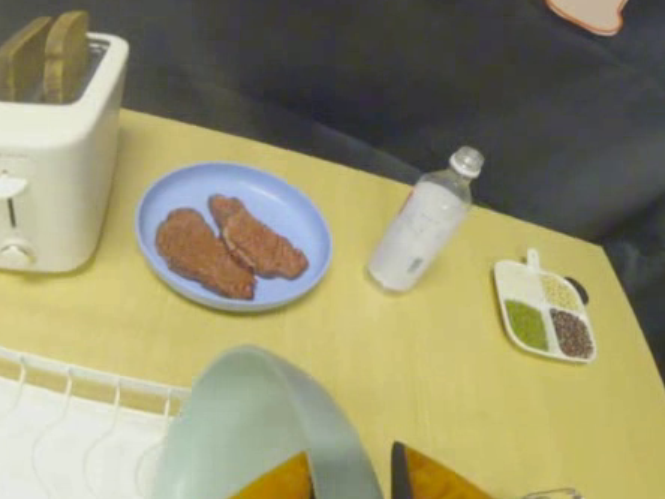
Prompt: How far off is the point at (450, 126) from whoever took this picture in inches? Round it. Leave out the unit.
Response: 29

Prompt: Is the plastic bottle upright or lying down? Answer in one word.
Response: Upright

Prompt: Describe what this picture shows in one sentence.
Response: A robot gripper with orange fingers is at a light green dish above a yellowish table that holds a toaster with bread, a blue plate with two pieces of meat, a plastic bottle, a divided dish of grains or beans and a white wire rack.

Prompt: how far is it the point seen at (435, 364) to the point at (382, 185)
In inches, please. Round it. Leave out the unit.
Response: 12

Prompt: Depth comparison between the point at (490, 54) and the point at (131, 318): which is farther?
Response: point at (490, 54)

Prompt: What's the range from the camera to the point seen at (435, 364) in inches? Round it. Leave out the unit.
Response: 19

